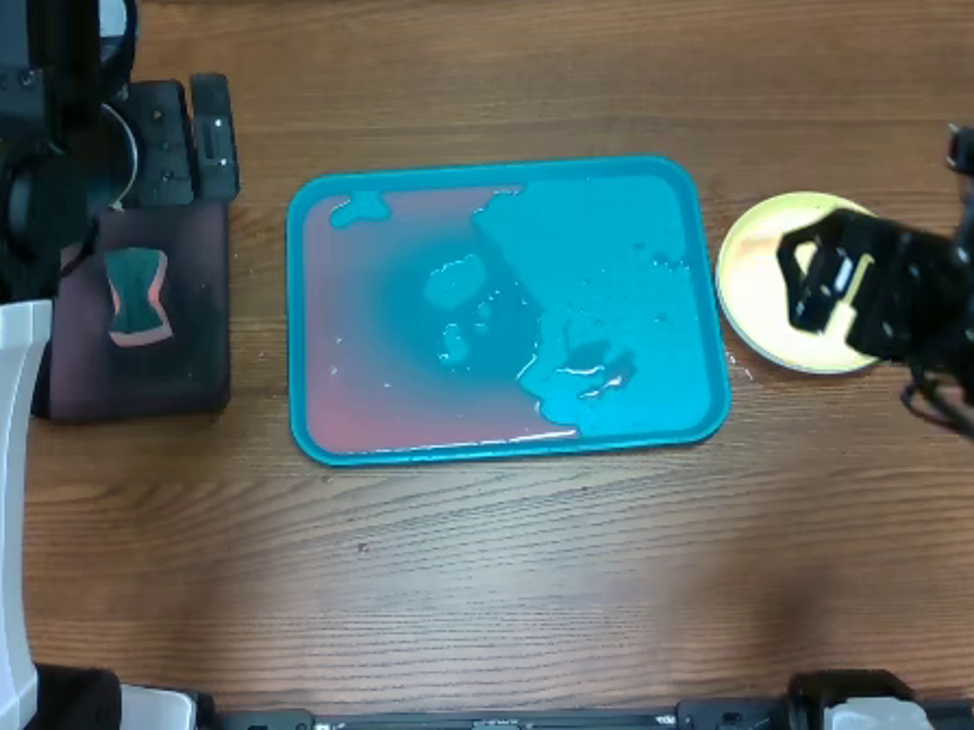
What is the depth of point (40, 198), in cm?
36.7
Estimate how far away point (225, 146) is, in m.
0.547
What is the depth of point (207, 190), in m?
0.553
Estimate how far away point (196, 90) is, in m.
0.543
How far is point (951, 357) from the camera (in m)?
0.483
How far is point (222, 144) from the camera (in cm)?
54.6
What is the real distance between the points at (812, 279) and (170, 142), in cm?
34.6
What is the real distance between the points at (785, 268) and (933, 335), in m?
0.101
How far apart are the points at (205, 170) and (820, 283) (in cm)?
33.6
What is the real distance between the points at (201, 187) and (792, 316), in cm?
33.1
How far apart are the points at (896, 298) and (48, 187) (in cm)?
40.2
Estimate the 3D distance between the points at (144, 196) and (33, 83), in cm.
14.2
